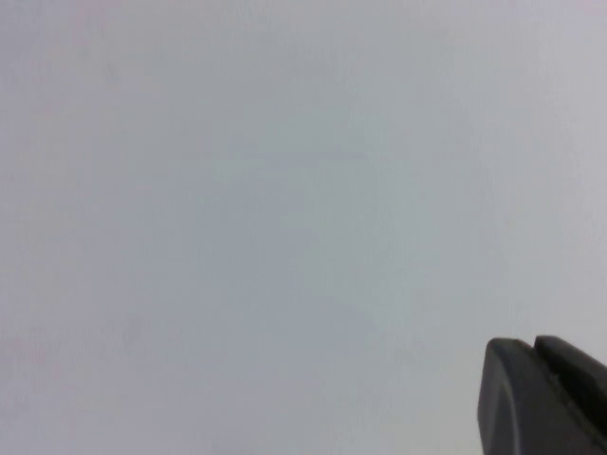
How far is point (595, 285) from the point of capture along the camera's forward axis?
21.02 inches

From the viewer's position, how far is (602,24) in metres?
0.488

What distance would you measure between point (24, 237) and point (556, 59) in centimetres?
48.2

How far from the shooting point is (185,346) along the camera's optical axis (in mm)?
525

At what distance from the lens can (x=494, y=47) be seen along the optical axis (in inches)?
19.24

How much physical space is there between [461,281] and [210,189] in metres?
0.243

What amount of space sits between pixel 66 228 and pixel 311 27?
271mm

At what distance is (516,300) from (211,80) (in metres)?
0.337

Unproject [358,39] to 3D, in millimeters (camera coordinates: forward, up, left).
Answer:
(481, 164, -49)

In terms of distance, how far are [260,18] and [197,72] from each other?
0.068 metres

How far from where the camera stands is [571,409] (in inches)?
3.28

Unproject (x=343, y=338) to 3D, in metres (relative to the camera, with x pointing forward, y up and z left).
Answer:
(0.532, -0.097, -0.041)

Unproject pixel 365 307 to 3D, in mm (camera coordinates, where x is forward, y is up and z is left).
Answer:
(528, -67, -61)

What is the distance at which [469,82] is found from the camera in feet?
1.621

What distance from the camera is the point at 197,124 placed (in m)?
0.489

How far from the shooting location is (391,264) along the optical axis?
52.2cm

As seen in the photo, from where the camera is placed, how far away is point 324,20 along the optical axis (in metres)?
0.477

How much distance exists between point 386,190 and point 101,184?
24.8 centimetres
